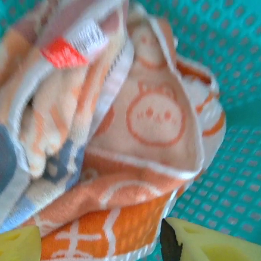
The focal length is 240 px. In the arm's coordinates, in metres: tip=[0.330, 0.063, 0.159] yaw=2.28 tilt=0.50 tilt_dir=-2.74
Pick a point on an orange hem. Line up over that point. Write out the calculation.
Orange hem: at (105, 235)
Where the gripper would land: (83, 193)
Gap right in the image ≈ 0.018 m
Gap up in the image ≈ -0.036 m
Image right, in the arm's axes = (cos(yaw), sin(yaw)) = (cos(2.28), sin(2.28)) = (-0.651, 0.759)
Image up, in the arm's axes = (-sin(yaw), cos(yaw)) = (-0.759, -0.651)
Move = gap right × image right + gap up × image up = 0.018 × (-0.651, 0.759) + (-0.036) × (-0.759, -0.651) = (0.016, 0.037) m
New position = tip + move = (0.330, 0.063) + (0.016, 0.037) = (0.346, 0.100) m
Length of the move = √(0.016² + 0.037²) = 0.040 m
Lined up already (within 0.02 m)? 0.040 ≥ 0.02, so no
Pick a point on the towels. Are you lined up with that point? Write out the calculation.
Towels: at (147, 119)
Where the gripper would land: (83, 193)
Gap right in the image ≈ 0.051 m
Gap up in the image ≈ 0.055 m
Image right, in the arm's axes = (cos(yaw), sin(yaw)) = (cos(2.28), sin(2.28)) = (-0.651, 0.759)
Image up, in the arm's axes = (-sin(yaw), cos(yaw)) = (-0.759, -0.651)
Move = gap right × image right + gap up × image up = 0.051 × (-0.651, 0.759) + 0.055 × (-0.759, -0.651) = (-0.075, 0.003) m
New position = tip + move = (0.330, 0.063) + (-0.075, 0.003) = (0.255, 0.066) m
Length of the move = √((-0.075)² + 0.003²) = 0.075 m
Lined up (within 0.02 m)? 0.075 ≥ 0.02, so no
